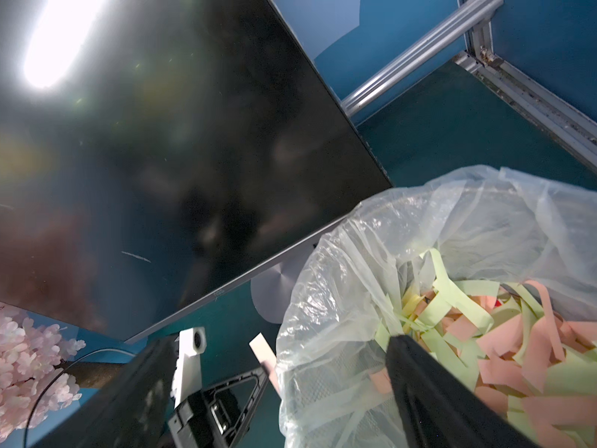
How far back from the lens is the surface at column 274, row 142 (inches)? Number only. 9.4
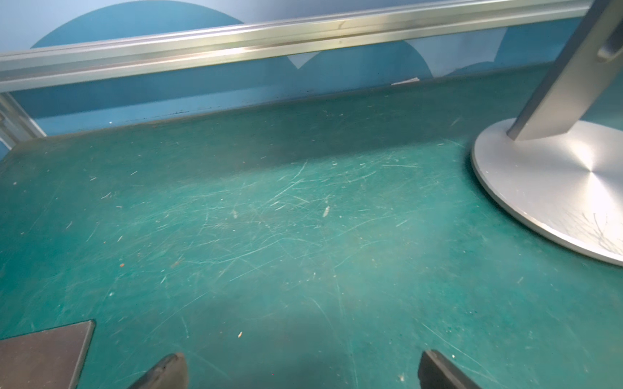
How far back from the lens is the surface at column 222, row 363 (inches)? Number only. 5.7
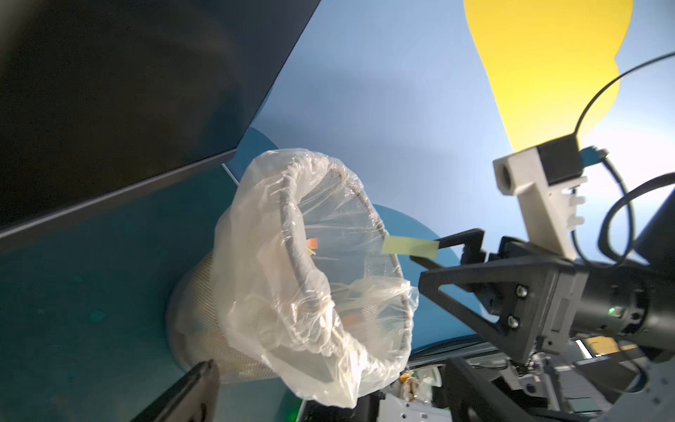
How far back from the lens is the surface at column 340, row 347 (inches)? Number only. 6.7
